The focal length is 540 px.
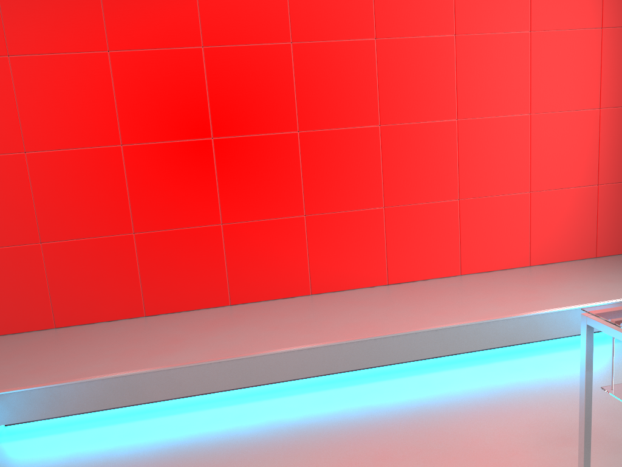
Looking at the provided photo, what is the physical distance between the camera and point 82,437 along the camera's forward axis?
238 centimetres

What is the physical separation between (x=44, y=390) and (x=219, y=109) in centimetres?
168

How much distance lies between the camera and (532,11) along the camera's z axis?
130 inches

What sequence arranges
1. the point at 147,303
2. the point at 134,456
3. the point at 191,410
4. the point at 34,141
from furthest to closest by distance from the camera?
1. the point at 147,303
2. the point at 34,141
3. the point at 191,410
4. the point at 134,456

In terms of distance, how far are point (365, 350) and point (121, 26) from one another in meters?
2.13

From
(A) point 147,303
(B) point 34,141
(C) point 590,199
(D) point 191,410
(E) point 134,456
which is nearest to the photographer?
(E) point 134,456

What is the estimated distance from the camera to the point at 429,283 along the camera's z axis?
341cm

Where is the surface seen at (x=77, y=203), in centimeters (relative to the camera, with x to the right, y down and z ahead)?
(-130, -17, 300)

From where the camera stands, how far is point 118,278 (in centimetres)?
311

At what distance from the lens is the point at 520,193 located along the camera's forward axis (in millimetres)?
3507

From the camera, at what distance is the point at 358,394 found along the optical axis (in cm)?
258

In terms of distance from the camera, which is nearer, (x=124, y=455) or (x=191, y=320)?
(x=124, y=455)

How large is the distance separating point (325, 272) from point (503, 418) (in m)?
1.39

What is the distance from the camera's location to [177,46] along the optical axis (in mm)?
2957

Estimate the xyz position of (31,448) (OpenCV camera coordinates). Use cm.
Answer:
(-120, 93, 232)

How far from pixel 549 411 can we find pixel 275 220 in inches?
69.0

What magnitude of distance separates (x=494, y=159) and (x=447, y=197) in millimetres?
387

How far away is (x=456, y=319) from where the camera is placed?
2.76 metres

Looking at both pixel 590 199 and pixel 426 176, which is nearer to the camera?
pixel 426 176

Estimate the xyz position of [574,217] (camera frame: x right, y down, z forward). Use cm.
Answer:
(177, -10, 362)

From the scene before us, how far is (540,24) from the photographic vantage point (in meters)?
3.34

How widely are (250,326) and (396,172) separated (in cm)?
130

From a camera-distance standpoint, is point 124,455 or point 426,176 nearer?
point 124,455
